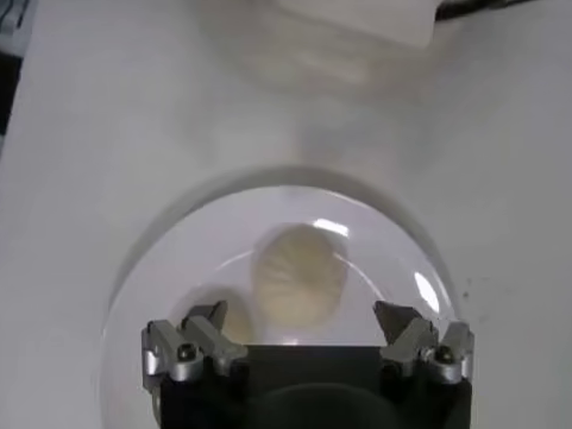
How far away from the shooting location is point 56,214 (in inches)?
12.64

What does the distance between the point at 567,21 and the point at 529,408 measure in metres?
0.39

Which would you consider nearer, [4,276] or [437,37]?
[4,276]

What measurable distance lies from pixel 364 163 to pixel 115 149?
21.9cm

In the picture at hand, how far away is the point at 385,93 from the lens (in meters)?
0.37

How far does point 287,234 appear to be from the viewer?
1.091 ft

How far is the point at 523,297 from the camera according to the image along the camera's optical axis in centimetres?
36.5

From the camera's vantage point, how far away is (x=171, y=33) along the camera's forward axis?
348 mm

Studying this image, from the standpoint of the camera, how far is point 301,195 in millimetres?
329

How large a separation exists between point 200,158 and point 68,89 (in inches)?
5.02

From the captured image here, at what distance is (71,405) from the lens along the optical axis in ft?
1.01

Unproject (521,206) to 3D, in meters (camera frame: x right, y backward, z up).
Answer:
(0.227, -0.374, 0.008)

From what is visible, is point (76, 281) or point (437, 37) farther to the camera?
point (437, 37)

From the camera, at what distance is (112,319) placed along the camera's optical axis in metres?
0.31

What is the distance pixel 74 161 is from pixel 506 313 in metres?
0.41

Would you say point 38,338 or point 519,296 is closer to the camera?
point 38,338

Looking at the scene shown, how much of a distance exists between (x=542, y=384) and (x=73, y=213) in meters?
0.45

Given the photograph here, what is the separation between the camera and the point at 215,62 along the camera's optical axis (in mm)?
349

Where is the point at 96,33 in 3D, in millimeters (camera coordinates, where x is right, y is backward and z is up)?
(-167, -340, 159)

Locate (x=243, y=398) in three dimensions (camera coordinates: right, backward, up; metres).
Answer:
(-0.014, -0.130, -0.062)

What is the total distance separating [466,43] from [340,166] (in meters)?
0.18
